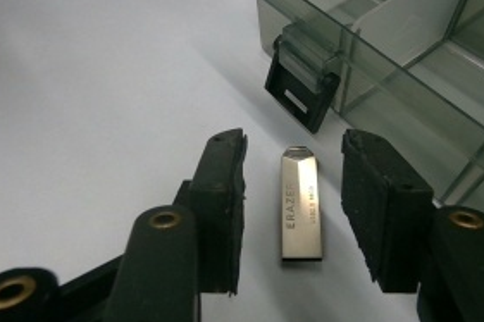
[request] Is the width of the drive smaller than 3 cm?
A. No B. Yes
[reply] B
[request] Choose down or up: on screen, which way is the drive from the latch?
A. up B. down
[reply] B
